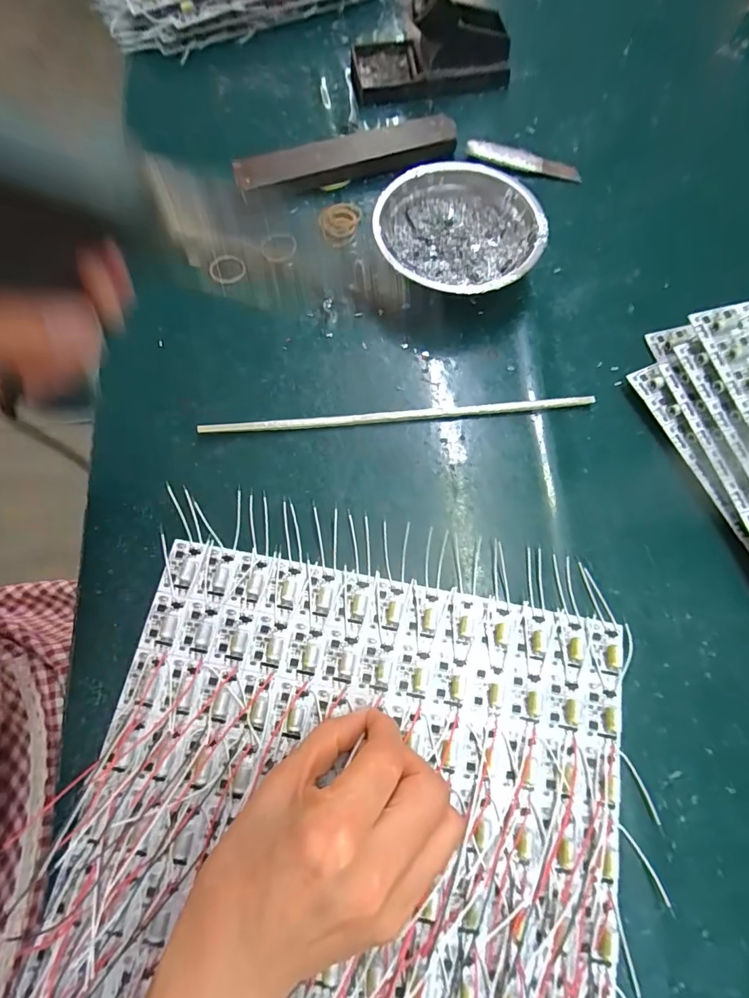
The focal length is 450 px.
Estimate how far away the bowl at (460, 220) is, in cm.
36.0
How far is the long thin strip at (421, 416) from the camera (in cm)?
32.7
